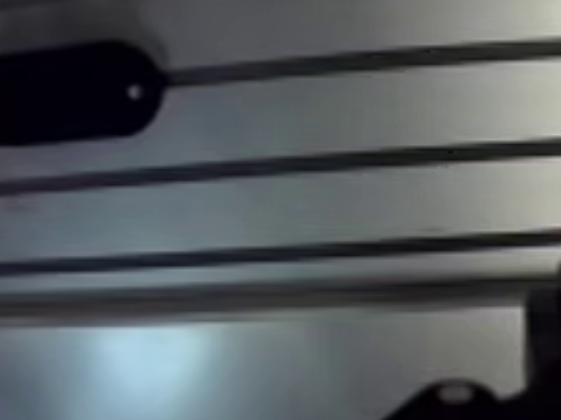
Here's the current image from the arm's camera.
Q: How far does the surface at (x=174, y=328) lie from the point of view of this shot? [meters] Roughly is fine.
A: The camera is 0.51 m from the surface at (x=174, y=328).
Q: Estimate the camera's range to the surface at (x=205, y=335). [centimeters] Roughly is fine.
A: It's about 51 cm away.
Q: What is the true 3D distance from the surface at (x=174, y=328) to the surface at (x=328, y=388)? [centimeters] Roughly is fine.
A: Around 9 cm, point to point.
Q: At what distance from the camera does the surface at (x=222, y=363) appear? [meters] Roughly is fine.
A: Roughly 0.52 m.
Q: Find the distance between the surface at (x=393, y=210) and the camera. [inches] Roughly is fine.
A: Looks like 18 in.
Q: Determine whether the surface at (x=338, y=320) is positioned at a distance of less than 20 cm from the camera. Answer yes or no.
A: No.
